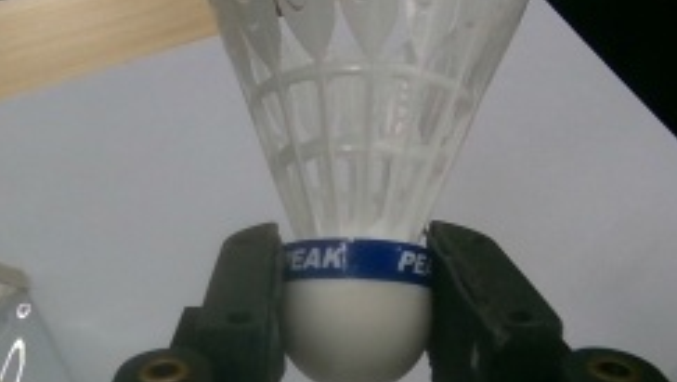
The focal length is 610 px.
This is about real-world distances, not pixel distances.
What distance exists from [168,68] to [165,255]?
0.144 meters

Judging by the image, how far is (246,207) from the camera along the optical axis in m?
0.389

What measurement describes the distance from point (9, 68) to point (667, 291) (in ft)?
1.644

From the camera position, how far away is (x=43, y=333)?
12.17 inches

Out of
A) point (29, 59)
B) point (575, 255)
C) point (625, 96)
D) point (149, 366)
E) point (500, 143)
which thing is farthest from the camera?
point (625, 96)

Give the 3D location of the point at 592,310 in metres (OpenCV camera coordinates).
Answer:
(0.177, 0.085, 0.432)

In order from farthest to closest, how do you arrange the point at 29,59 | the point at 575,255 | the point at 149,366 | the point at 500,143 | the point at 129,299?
the point at 500,143 → the point at 575,255 → the point at 29,59 → the point at 129,299 → the point at 149,366

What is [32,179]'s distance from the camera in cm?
35.1

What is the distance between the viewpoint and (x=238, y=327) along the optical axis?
0.074 metres

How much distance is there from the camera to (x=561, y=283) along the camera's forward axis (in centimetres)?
43.8

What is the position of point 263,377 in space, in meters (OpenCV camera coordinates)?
(-0.009, 0.023, 0.074)

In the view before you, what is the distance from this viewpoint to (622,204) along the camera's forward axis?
0.496 metres

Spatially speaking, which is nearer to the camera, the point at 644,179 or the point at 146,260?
the point at 146,260

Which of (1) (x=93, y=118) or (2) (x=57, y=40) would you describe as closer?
(1) (x=93, y=118)

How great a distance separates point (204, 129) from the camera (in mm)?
409

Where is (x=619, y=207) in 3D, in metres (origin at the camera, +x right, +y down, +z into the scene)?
(0.221, 0.014, 0.493)

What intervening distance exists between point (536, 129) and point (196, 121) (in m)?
0.277

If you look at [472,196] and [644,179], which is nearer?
[472,196]

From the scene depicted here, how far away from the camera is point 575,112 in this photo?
0.537 meters

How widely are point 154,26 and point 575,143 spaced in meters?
0.352

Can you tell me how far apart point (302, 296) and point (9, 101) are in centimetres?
35.5

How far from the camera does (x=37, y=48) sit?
1.392 feet

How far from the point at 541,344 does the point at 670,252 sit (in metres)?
0.471
